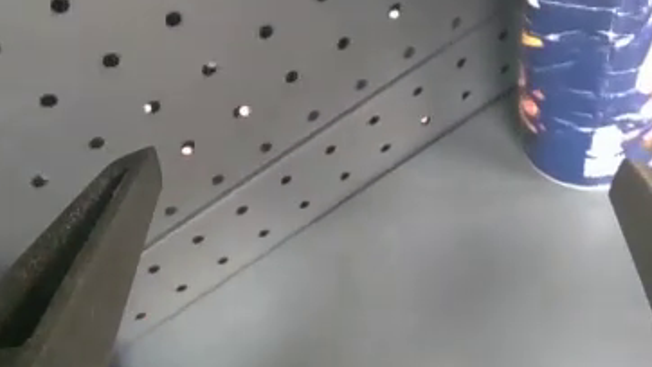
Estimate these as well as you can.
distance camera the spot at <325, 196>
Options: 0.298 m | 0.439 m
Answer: 0.298 m
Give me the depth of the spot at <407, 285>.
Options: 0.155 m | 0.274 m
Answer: 0.274 m
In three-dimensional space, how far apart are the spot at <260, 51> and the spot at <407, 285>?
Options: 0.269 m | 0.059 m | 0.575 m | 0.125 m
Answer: 0.125 m
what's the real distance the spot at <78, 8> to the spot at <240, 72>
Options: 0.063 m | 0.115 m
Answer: 0.063 m
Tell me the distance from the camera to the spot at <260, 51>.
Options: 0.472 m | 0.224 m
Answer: 0.224 m
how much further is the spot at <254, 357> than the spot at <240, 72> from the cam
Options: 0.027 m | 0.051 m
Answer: 0.051 m
